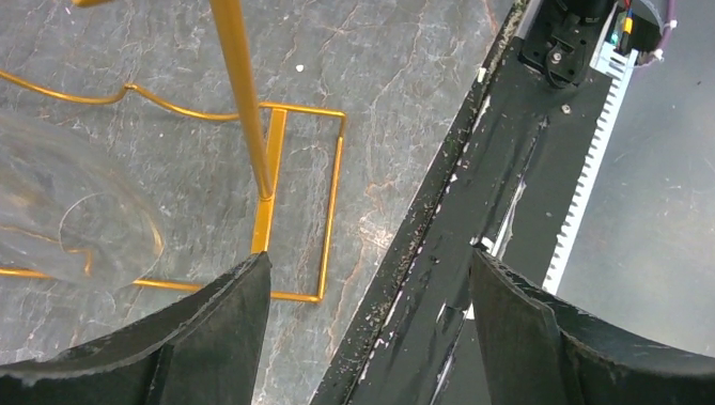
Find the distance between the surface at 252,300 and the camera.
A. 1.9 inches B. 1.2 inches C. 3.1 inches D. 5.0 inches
D
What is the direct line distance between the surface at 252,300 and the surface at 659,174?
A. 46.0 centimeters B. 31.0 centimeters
A
